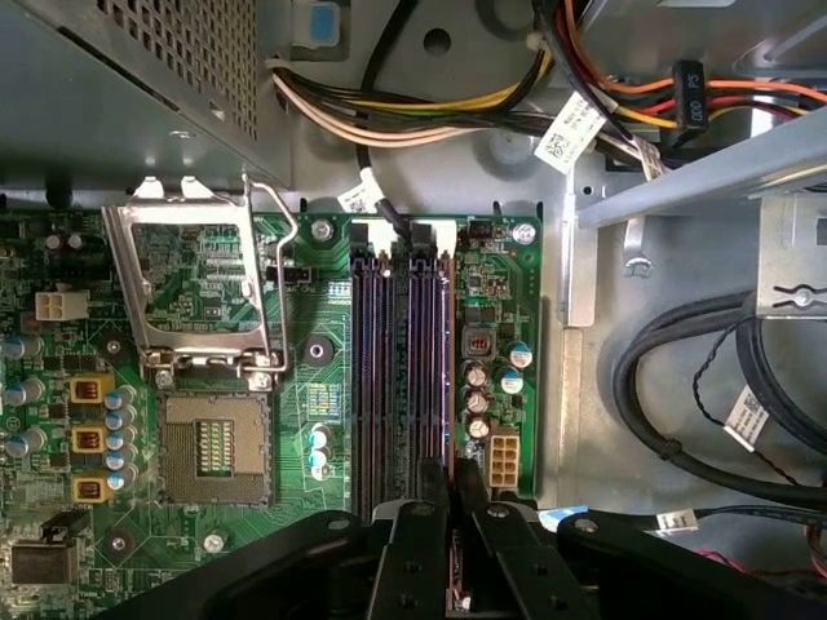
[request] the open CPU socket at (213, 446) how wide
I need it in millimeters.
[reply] Roughly 40 millimeters.
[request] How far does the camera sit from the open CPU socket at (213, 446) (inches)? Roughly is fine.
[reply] Roughly 7 inches.
